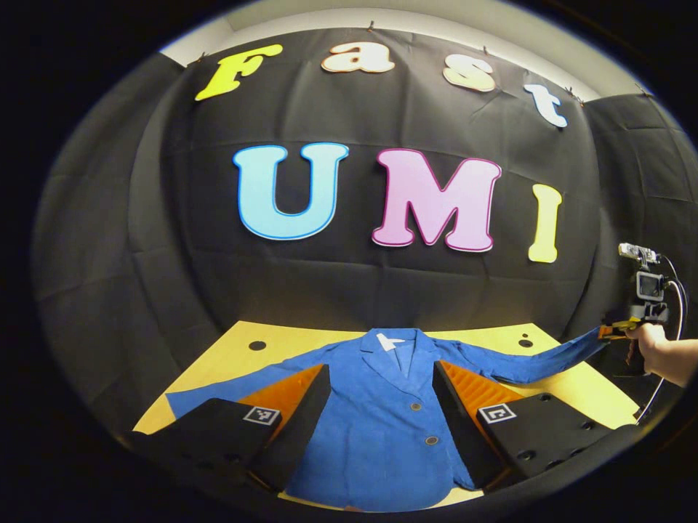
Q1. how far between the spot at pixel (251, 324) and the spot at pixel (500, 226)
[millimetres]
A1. 900 millimetres

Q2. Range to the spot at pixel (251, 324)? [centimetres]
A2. 73.6 centimetres

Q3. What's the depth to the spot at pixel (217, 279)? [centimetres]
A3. 70.3 centimetres

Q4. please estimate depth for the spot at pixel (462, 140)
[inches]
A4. 21.6 inches

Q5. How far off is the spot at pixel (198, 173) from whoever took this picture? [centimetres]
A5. 61.7 centimetres

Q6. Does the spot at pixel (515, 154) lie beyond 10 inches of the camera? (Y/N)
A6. Y

